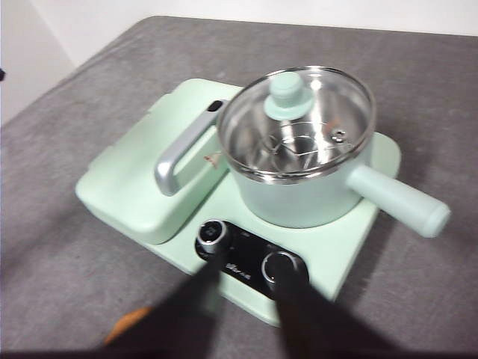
The lid — how long is it? Tell me briefly.
Along its longest axis, the lid measures 15.1 cm.
the lid how wide
Tell me briefly.
In reality, the lid is 10.4 cm wide.
